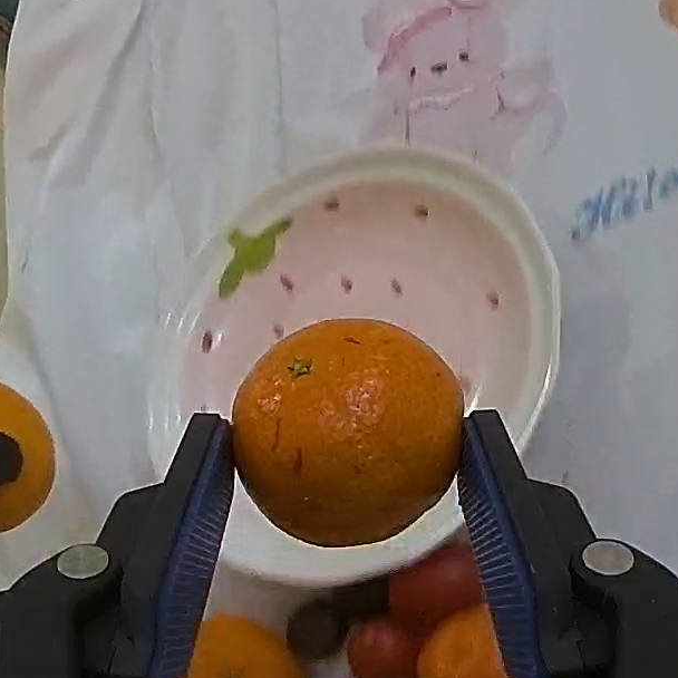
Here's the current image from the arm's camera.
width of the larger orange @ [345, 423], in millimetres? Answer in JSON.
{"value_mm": 36}

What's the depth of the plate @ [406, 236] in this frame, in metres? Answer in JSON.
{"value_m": 0.321}

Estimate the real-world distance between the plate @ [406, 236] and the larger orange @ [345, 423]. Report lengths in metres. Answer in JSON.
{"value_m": 0.224}

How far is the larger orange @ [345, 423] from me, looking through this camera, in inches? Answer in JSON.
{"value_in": 4.0}

